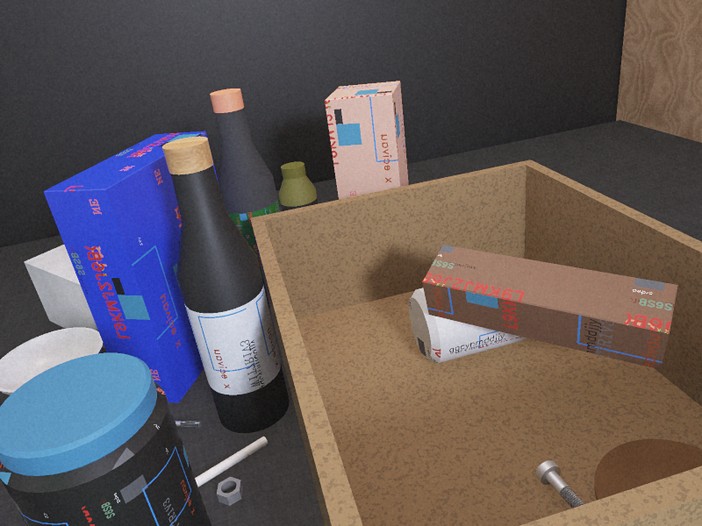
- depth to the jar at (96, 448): 0.258 m
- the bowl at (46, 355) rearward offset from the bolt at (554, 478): 0.213 m
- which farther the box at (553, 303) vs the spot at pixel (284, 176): the spot at pixel (284, 176)
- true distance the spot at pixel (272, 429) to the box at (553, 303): 0.239 m
